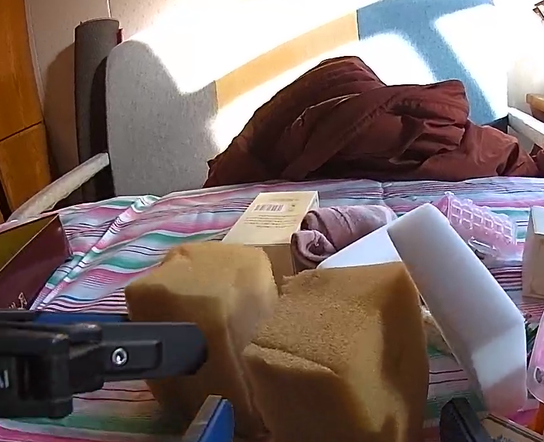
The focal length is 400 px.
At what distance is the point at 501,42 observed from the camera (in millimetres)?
846

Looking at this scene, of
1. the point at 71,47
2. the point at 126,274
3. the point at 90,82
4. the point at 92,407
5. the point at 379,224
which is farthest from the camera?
the point at 71,47

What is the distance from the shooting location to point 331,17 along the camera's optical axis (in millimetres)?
932

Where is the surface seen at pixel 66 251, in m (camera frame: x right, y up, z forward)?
(-0.225, -0.023, 0.391)

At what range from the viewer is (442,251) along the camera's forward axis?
11.9 centimetres

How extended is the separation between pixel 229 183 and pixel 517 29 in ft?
3.385

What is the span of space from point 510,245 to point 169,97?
3.283 feet

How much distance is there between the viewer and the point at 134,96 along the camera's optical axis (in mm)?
1094

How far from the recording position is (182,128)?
107.4cm

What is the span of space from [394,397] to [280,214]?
188 millimetres

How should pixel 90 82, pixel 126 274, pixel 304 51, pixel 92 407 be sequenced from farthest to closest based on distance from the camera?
1. pixel 90 82
2. pixel 304 51
3. pixel 126 274
4. pixel 92 407

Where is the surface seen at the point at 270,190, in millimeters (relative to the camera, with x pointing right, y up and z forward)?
(-2, 37, 480)

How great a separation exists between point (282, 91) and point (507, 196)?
0.344 meters

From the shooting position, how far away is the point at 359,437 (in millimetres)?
109

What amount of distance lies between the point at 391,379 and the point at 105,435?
0.525 ft

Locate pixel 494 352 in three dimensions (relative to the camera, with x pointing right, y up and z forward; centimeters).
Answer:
(6.4, -3.7, 9.7)

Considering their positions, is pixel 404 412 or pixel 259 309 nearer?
pixel 404 412

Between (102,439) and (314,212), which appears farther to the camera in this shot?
(314,212)

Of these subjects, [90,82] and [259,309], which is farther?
[90,82]

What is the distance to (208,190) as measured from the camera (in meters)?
0.531

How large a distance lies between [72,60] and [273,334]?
5.322 ft

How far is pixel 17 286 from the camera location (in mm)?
298

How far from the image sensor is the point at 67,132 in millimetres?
1457
